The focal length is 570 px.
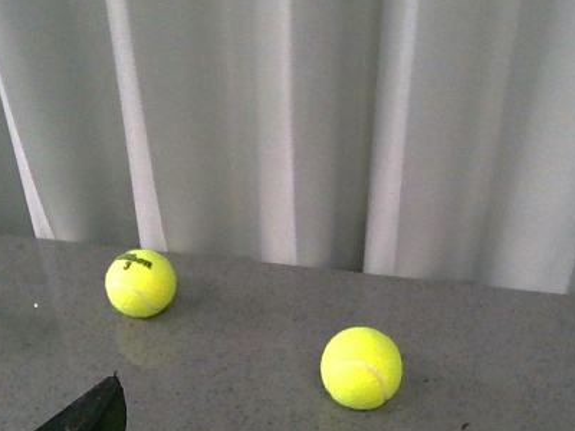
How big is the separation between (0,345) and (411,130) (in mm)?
452

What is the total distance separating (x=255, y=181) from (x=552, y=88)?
12.73 inches

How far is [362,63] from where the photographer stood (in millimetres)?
586

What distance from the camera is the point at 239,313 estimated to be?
59.6cm

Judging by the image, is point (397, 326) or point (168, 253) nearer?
point (397, 326)

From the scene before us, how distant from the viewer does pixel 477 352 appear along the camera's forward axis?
0.539 meters

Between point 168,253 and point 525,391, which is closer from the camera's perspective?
point 525,391

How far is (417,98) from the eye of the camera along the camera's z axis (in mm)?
563

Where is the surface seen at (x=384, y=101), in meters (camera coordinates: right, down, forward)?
(0.097, -0.113, 0.581)

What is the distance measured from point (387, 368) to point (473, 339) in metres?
0.155

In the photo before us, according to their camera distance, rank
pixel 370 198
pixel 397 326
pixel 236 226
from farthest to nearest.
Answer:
pixel 236 226 → pixel 370 198 → pixel 397 326

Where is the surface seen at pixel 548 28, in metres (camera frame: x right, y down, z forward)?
(0.240, -0.172, 0.533)

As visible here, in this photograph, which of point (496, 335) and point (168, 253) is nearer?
point (496, 335)

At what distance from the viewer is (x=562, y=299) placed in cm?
62.8

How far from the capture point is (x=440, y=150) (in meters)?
0.593

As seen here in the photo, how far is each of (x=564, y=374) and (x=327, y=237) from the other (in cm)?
29.3

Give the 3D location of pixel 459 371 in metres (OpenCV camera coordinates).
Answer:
(0.159, 0.144, 0.512)

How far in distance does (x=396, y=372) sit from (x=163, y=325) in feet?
0.814

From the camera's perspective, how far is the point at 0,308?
1.972ft

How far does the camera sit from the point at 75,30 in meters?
0.630

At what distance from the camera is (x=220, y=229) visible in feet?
2.344

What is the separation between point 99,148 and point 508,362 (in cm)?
51.5

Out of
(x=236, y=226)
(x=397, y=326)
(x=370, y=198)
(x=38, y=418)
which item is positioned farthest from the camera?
(x=236, y=226)
